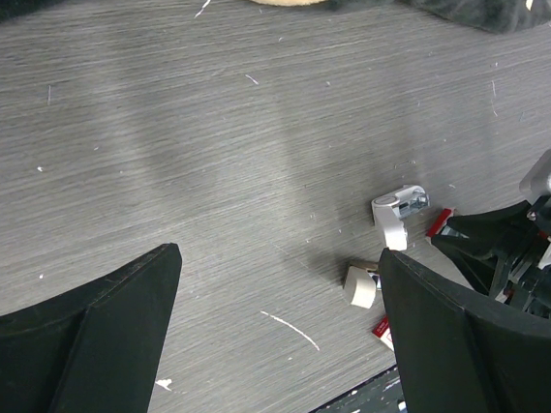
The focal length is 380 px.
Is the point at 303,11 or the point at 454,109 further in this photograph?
the point at 454,109

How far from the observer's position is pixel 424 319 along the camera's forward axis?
10.0 centimetres

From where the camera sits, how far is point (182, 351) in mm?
309

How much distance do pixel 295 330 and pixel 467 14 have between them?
32.9 cm

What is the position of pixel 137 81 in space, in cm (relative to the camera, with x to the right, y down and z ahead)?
(-9.5, -8.6, 26.3)

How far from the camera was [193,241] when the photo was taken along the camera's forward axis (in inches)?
11.70

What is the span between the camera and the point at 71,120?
25.1 cm

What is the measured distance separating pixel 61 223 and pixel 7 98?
0.277 feet

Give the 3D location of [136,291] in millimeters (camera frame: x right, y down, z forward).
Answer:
(-38, 24, 105)

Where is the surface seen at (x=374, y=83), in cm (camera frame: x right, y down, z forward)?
(8.9, -11.0, 33.9)

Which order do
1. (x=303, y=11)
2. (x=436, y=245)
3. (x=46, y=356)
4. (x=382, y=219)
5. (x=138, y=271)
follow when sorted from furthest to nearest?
1. (x=436, y=245)
2. (x=382, y=219)
3. (x=303, y=11)
4. (x=138, y=271)
5. (x=46, y=356)

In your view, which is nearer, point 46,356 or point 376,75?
point 46,356

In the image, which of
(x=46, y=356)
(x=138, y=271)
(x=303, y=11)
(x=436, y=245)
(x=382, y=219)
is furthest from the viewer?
(x=436, y=245)

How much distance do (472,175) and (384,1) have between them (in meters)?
0.213

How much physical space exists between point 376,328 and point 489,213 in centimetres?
15.8

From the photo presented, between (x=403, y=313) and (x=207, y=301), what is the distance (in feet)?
0.718

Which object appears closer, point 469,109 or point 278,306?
point 278,306

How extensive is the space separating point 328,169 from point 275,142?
5.6 centimetres

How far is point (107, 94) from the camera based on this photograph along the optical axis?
256 mm

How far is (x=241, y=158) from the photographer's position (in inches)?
11.87

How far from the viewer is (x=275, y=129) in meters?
0.309

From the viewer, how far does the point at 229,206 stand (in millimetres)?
304

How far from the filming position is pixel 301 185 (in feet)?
1.072
